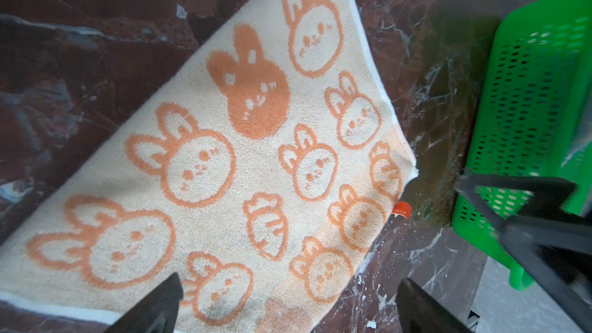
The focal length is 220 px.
> Looking across the image horizontally, which side of the peach-orange bunny towel located at x=243, y=187 are the gripper fingers on? Answer in JSON.
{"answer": "right"}
> i want the peach-orange bunny towel located at x=243, y=187 where the green basket located at x=549, y=43 is. how far left/right, up/down and forward/back in camera terms? Give it in cm. Count left and up and forward as positive. Answer in JSON.
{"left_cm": -32.3, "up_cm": 14.2, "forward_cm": 8.6}
